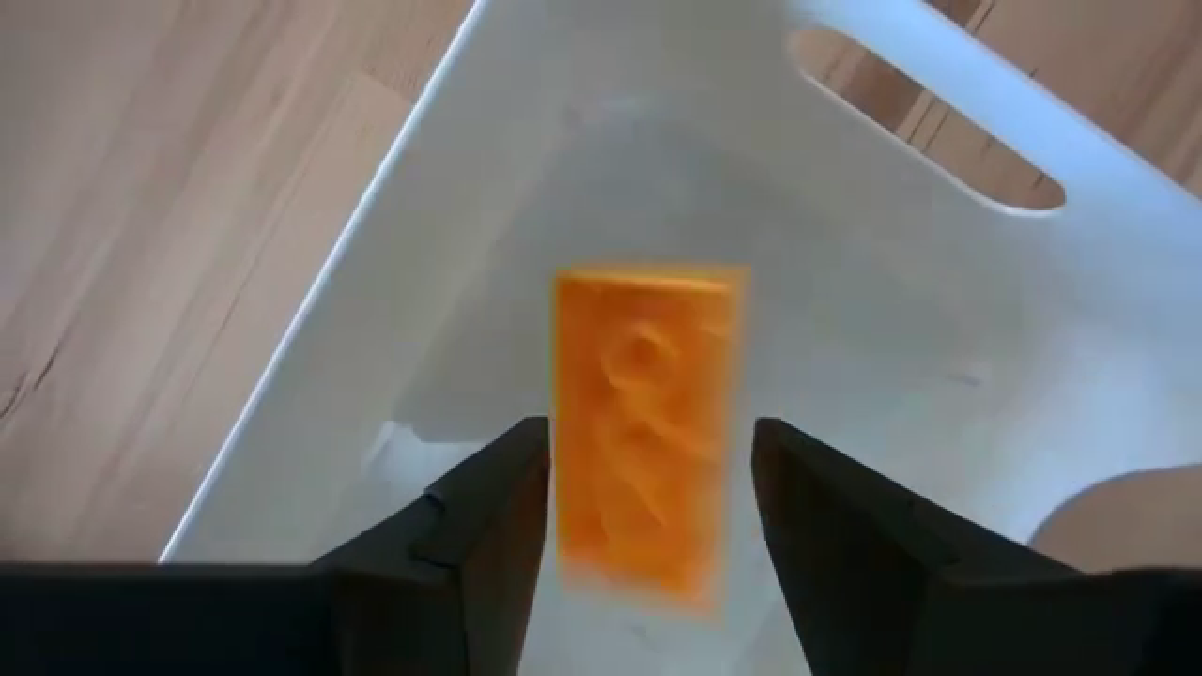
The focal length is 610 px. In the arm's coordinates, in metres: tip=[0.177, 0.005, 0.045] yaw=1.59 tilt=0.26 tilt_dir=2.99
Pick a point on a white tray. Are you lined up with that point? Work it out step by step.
White tray: at (973, 329)
Where the gripper would land: (661, 449)
Offset right in the image ≈ 0.096 m
Offset up in the image ≈ 0.018 m
Image right, in the arm's axes = (cos(yaw), sin(yaw)) = (cos(1.59), sin(1.59)) = (-0.019, 1.000)
Image up, in the arm's axes = (-sin(yaw), cos(yaw)) = (-1.000, -0.019)
Move = offset right × image right + offset up × image up = 0.096 × (-0.019, 1.000) + 0.018 × (-1.000, -0.019) = (-0.020, 0.096) m
New position = tip + move = (0.177, 0.005) + (-0.020, 0.096) = (0.157, 0.101) m
Length of the move = √((-0.020)² + 0.096²) = 0.098 m
Lined up (within 0.02 m)? 0.098 ≥ 0.02, so no
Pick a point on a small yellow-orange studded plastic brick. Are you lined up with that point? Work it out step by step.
Small yellow-orange studded plastic brick: at (645, 320)
Where the gripper would land: (661, 449)
Offset right in the image ≈ -0.004 m
Offset up in the image ≈ 0.023 m
Image right, in the arm's axes = (cos(yaw), sin(yaw)) = (cos(1.59), sin(1.59)) = (-0.019, 1.000)
Image up, in the arm's axes = (-sin(yaw), cos(yaw)) = (-1.000, -0.019)
Move = offset right × image right + offset up × image up = -0.004 × (-0.019, 1.000) + 0.023 × (-1.000, -0.019) = (-0.023, -0.004) m
New position = tip + move = (0.177, 0.005) + (-0.023, -0.004) = (0.154, 0.001) m
Length of the move = √((-0.023)² + (-0.004)²) = 0.023 m
Lined up (within 0.02 m)? 0.023 ≥ 0.02, so no
